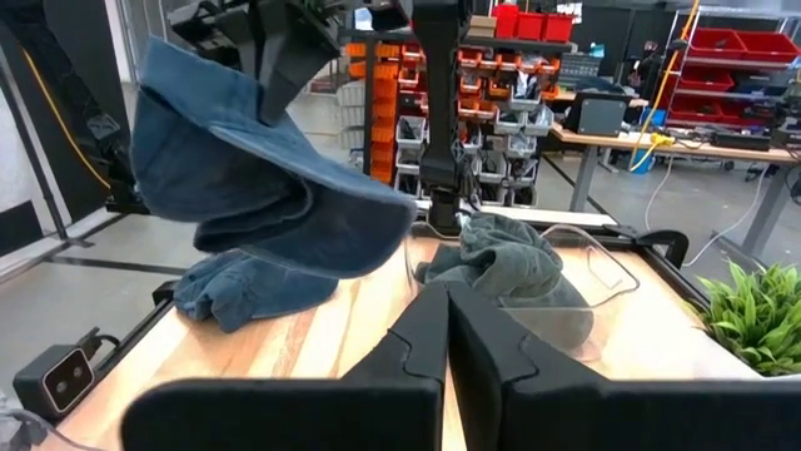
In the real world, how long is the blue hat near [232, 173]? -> close to 178 mm
